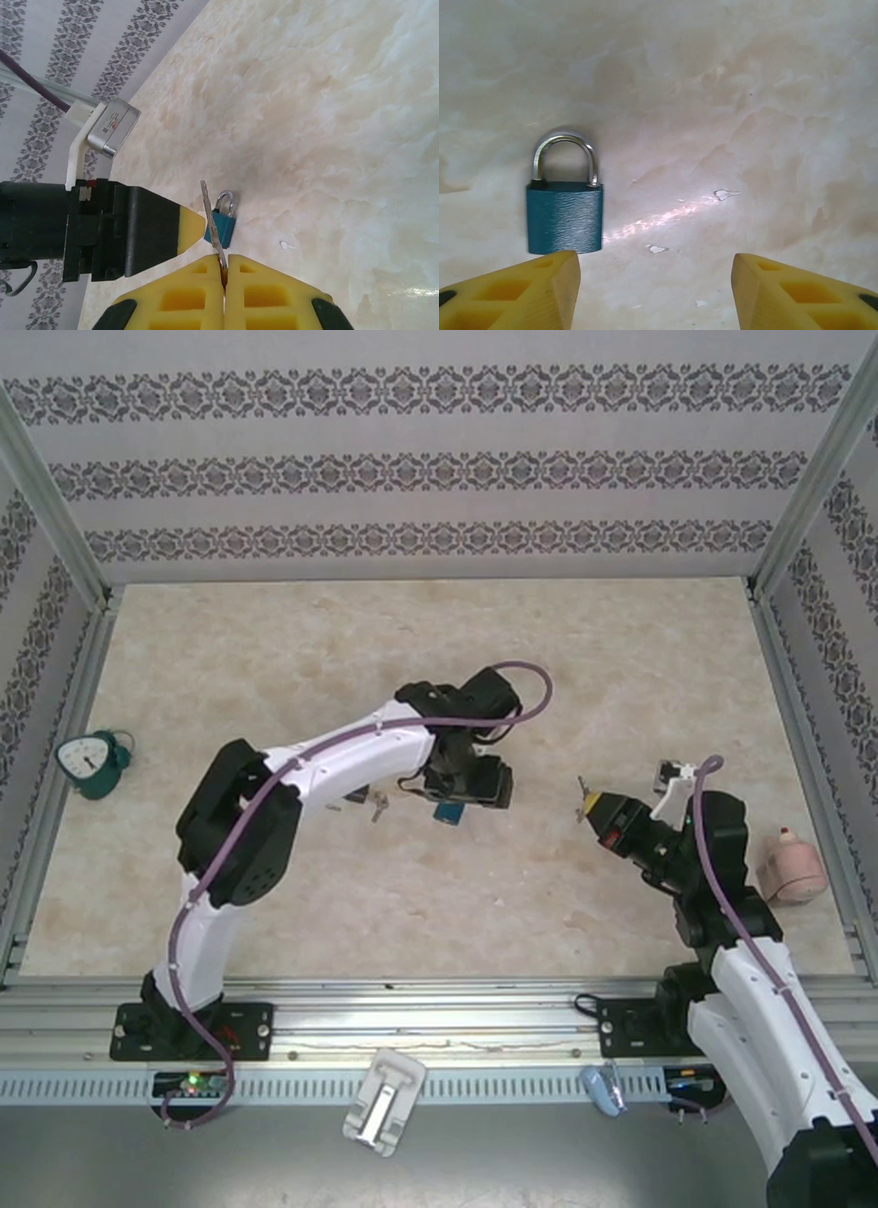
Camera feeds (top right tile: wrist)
- Robot, how far forward along the approach axis is the teal padlock at pixel (565, 216) from your fingertips?
[a] 38 mm
[b] 57 mm
- [a] 38 mm
- Horizontally speaking, is the teal padlock at pixel (565, 216) right of the tool tip?
[a] No
[b] Yes
- [a] No
